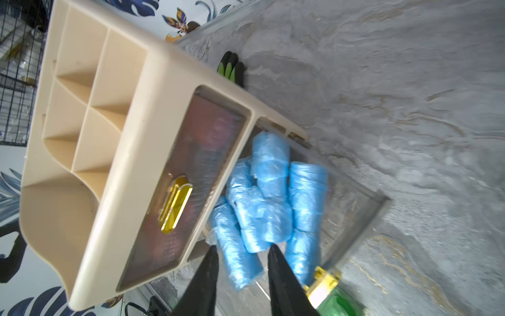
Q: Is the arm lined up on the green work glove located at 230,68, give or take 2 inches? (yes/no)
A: no
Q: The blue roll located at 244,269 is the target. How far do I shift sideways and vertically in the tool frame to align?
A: left 0.1 centimetres, down 11.2 centimetres
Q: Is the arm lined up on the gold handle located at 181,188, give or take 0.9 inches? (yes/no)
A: no
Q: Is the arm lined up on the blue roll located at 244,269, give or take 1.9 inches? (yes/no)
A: no
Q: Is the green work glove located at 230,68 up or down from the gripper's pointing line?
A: up
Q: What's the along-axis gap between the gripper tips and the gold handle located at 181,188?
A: about 5.3 centimetres
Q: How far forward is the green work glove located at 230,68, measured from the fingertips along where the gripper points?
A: about 36.7 centimetres
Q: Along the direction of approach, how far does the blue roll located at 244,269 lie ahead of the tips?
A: about 6.4 centimetres
